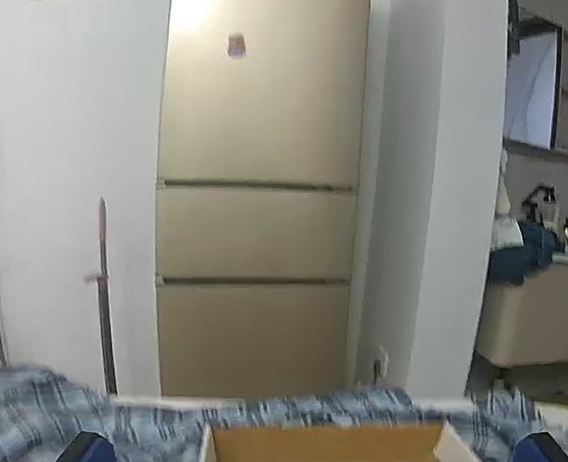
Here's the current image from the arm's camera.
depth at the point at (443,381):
1.49 metres
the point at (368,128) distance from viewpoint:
1.79 metres
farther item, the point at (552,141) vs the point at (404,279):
The point at (552,141)
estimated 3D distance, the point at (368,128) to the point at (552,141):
0.90 metres
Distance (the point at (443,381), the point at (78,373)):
1.36 metres
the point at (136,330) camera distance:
1.69 metres
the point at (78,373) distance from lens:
1.67 metres
